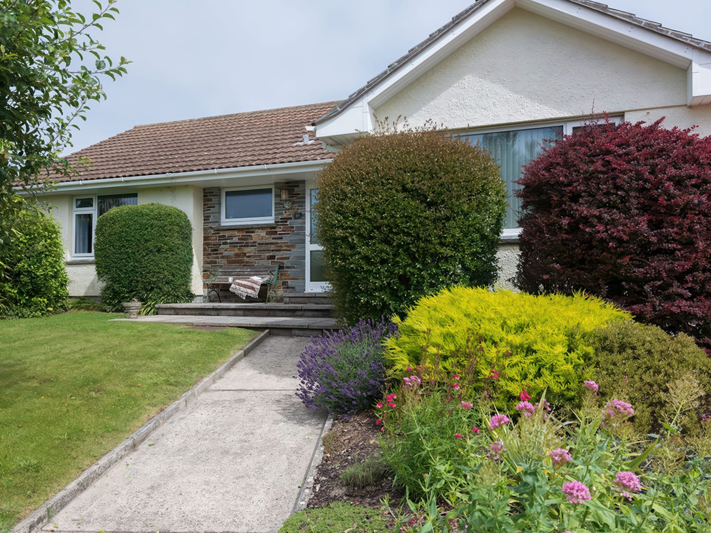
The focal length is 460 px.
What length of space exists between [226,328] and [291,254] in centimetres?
354

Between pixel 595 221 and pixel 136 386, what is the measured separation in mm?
5169

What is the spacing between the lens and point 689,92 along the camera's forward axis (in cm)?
666

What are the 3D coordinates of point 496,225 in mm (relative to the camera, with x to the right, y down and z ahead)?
(1707, -495, 5547)

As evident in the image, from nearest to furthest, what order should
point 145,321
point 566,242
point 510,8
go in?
point 566,242
point 510,8
point 145,321

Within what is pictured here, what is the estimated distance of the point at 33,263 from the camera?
10133 mm

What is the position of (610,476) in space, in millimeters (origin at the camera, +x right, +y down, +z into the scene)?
(1112, 916, 1993)

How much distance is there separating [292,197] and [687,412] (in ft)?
31.5

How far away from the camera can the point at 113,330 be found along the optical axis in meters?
7.80

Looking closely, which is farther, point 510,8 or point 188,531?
point 510,8

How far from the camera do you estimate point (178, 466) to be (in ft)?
12.1

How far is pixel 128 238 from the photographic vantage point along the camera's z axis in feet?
34.2

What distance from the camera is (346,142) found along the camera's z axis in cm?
845

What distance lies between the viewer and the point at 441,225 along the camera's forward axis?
5234 millimetres

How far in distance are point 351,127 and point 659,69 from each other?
16.1 feet

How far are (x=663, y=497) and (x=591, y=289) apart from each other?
307 centimetres

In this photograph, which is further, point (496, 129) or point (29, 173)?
point (496, 129)

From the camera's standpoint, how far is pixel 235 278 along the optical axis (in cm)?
1130

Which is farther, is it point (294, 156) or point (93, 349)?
point (294, 156)

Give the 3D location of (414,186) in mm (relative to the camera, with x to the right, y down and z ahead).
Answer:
(688, -921, 5281)

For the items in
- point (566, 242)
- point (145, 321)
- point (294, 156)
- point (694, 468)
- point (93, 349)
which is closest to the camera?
point (694, 468)

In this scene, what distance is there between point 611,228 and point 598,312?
0.97m

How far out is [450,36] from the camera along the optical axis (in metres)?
7.53
